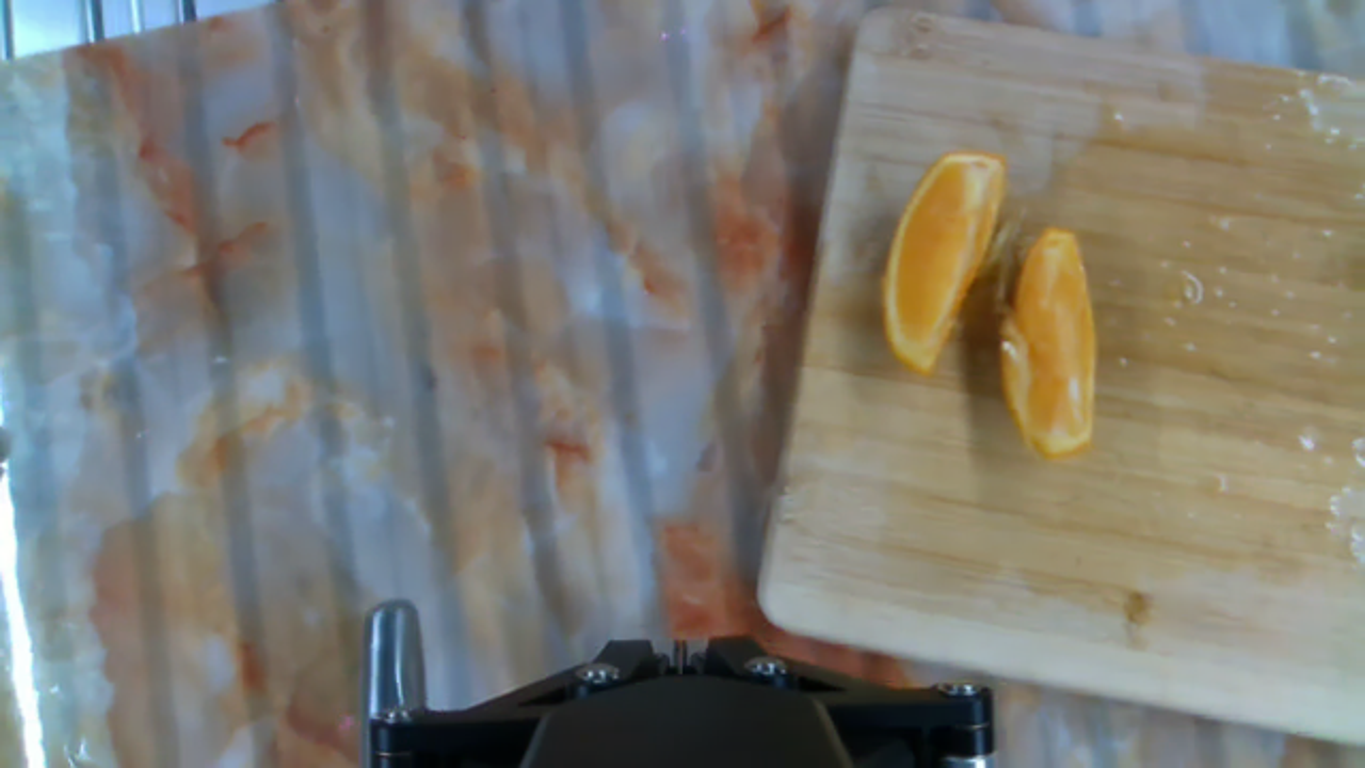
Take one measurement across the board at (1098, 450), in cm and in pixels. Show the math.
True span ≈ 24.3 cm
Endpoints: (1058, 684), (1166, 56)
Apparent span = √((1166 − 1058)² + (684 − 56)²) = 637 px
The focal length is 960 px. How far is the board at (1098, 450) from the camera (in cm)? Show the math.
Distance = focal length × true span / apparent span = 960 × 24.3 / 637 = 36.6 cm
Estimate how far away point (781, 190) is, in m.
0.39
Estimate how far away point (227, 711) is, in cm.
38.7
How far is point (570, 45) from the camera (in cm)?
39.7
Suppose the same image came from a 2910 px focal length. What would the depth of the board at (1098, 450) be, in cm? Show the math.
Distance = focal length × true span / apparent span = 2910 × 24.3 / 637 = 111.0 cm
